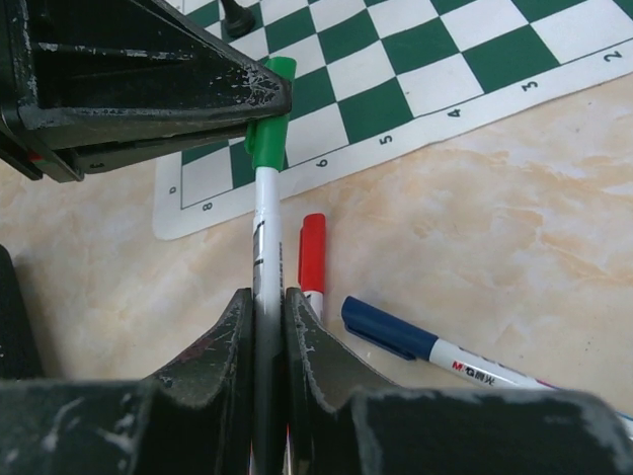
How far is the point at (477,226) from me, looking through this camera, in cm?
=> Around 20.0 cm.
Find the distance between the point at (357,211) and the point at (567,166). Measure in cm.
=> Just about 9.5 cm.
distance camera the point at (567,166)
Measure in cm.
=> I'd say 20.0 cm.
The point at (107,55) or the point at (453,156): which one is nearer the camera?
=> The point at (107,55) is in front.
